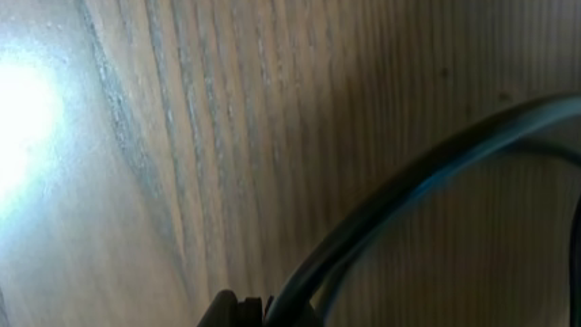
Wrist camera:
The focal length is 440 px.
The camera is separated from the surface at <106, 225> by 14.9 cm.
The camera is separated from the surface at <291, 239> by 16.5 cm.
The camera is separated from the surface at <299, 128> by 15.5 cm.
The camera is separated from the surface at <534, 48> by 16.6 cm.
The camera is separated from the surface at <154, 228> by 15.3 cm.
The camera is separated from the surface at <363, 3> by 14.8 cm.
